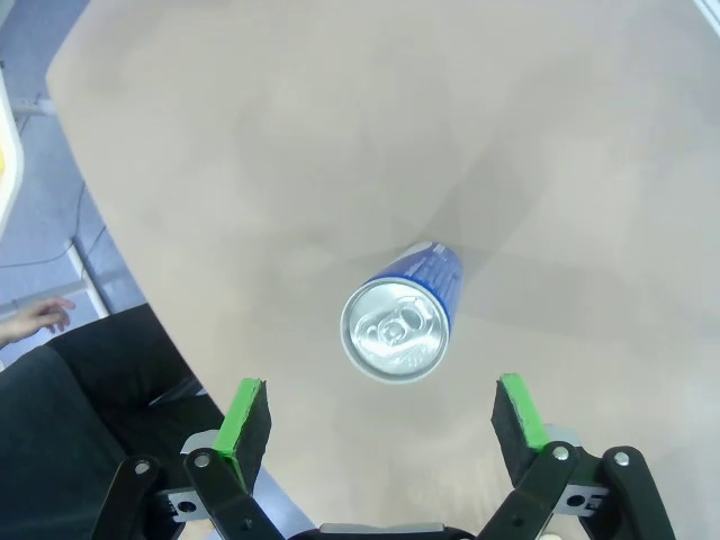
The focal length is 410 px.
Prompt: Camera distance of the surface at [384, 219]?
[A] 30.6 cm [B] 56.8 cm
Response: [A] 30.6 cm

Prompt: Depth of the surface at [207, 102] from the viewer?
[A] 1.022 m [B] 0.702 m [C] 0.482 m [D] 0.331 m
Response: [D] 0.331 m

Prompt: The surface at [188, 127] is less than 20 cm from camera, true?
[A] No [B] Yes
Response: [A] No

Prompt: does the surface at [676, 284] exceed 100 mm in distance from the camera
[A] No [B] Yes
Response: [B] Yes

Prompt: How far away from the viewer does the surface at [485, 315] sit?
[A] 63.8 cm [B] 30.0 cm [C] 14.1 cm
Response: [B] 30.0 cm

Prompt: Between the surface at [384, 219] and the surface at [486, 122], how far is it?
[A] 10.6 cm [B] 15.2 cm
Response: [A] 10.6 cm

